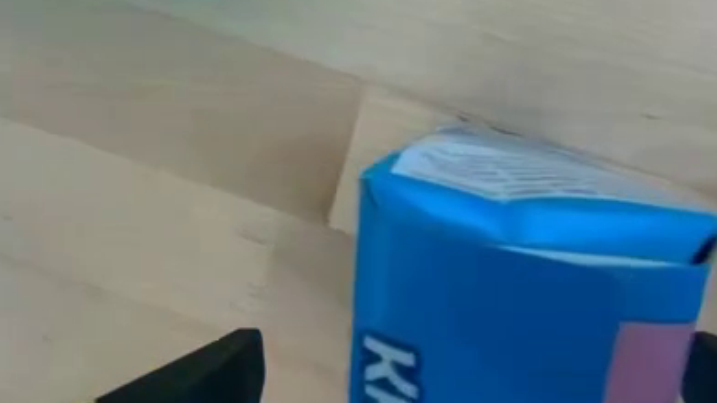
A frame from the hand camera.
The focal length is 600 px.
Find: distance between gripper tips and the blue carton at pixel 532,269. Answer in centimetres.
5.1 centimetres
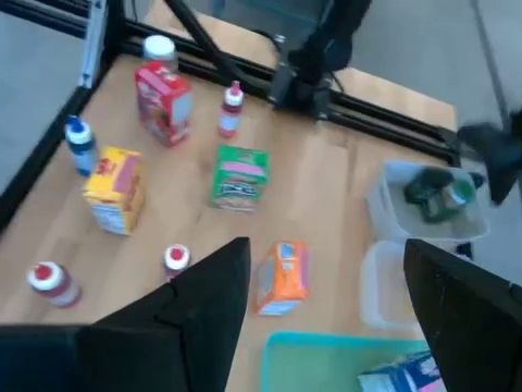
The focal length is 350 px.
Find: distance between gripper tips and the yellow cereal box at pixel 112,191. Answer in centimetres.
37.5 centimetres
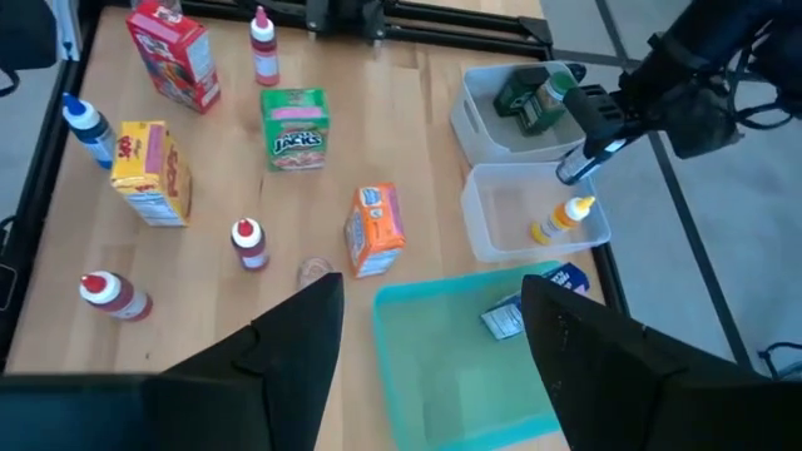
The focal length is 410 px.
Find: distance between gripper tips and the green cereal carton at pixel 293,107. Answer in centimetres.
38.8 centimetres
